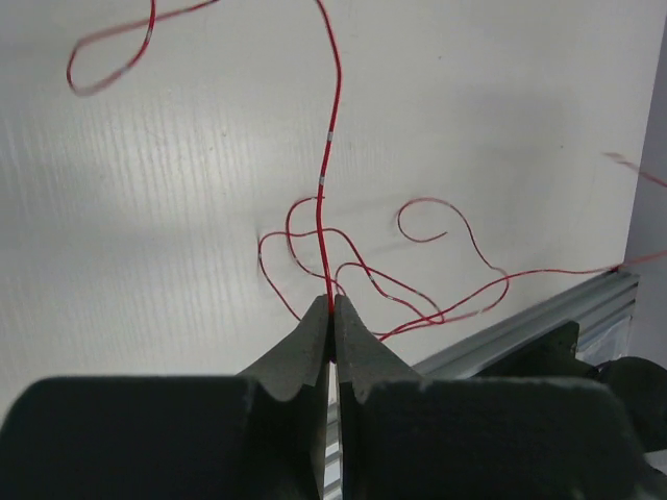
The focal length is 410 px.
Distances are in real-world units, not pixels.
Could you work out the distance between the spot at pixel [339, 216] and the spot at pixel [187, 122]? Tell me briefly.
Estimated: 11.4 cm.
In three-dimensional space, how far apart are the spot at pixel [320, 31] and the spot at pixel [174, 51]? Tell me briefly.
Just about 9.2 cm.
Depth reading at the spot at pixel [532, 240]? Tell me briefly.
Its depth is about 43.0 cm.
